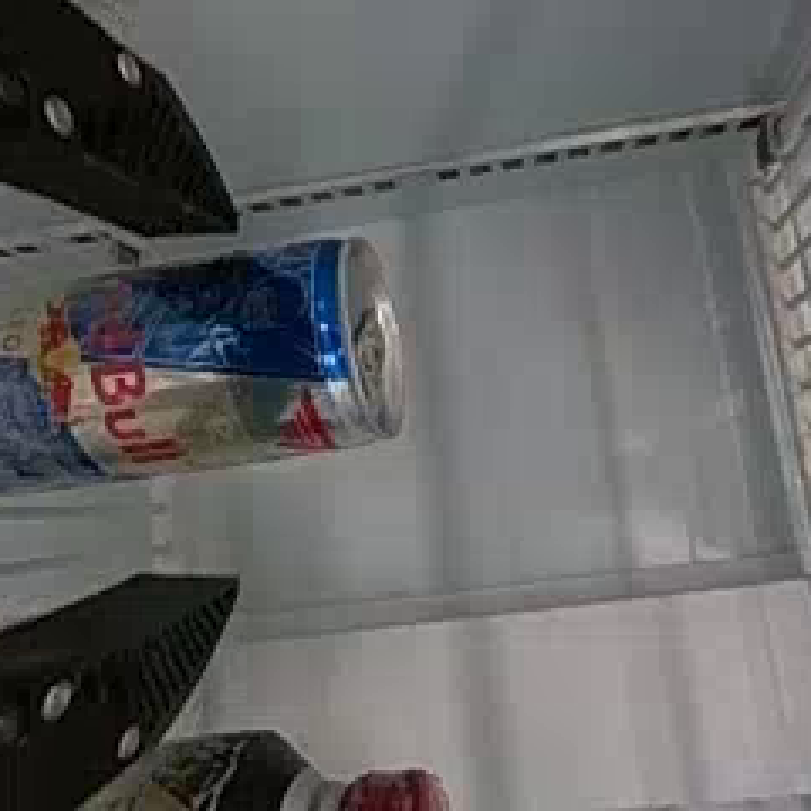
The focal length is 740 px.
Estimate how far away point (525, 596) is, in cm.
32.7
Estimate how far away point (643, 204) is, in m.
0.332
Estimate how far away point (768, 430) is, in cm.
32.0
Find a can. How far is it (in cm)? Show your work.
Pixel: (211, 363)
Opposite edges: (116, 275), (147, 475)
Size in pixels = sqrt((147 - 116)^2 + (475 - 275)^2) = 202 px
Actual size ≈ 4.8 cm
Distance = focal length * actual size / size in pixels = 740 * 4.8 / 202 = 17.6 cm
